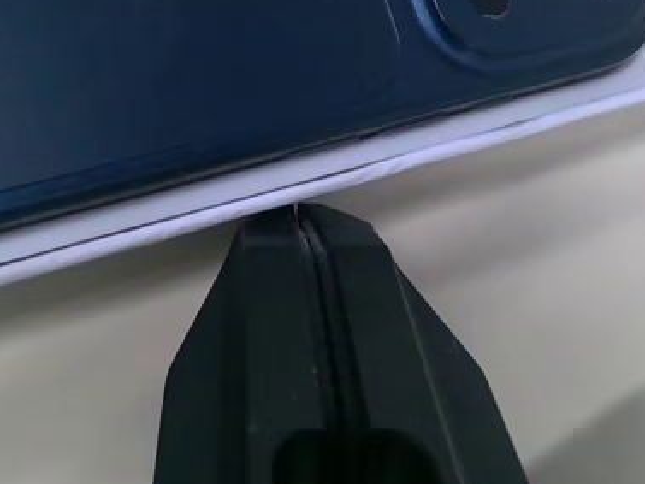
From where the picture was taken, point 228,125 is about 3 in away.
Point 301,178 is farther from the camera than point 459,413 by 1 in.
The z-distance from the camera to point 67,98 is 3 in.
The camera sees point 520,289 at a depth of 5 in.
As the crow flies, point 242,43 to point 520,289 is 3 in.
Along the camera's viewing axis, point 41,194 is 3 in out.
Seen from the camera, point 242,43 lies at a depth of 3 in.
